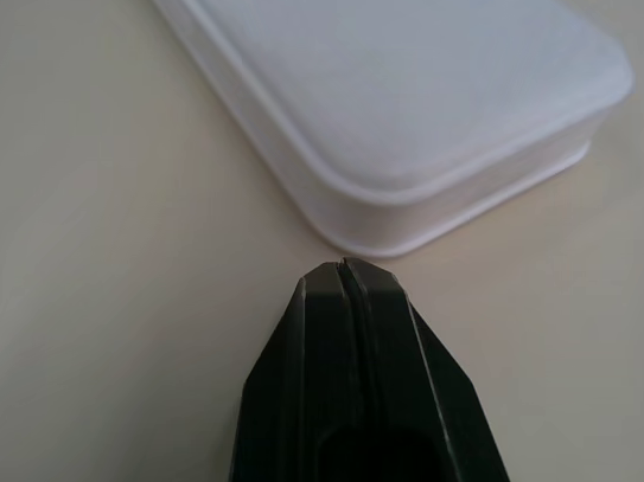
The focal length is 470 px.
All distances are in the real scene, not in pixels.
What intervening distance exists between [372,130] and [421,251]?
35 millimetres

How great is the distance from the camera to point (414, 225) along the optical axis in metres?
0.103

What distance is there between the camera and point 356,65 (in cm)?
10.6

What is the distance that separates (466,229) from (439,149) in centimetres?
3.3

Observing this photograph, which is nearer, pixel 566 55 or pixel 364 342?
pixel 364 342

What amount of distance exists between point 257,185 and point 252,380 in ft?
0.230

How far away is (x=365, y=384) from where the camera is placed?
0.060 meters

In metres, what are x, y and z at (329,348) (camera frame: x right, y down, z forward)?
(0.001, 0.015, 0.064)

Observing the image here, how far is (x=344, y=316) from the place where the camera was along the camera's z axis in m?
0.069

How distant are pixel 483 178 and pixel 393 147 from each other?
0.075 feet

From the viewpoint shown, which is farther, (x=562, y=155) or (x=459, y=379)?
(x=562, y=155)

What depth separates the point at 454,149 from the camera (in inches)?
3.67

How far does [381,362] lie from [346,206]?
0.136 feet

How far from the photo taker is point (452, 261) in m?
0.114

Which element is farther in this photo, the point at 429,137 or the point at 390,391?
the point at 429,137

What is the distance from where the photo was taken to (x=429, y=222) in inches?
4.17

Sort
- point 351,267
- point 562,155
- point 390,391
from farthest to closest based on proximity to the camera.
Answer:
1. point 562,155
2. point 351,267
3. point 390,391

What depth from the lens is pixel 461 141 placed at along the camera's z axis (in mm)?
94

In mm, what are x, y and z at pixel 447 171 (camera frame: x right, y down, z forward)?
(25, -14, 92)

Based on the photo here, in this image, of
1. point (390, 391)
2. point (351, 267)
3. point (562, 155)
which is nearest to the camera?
point (390, 391)

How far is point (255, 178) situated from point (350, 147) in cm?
4.0

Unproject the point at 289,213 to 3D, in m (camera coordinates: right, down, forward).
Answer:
(-0.008, -0.007, 0.120)

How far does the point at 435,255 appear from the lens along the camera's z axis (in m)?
0.115
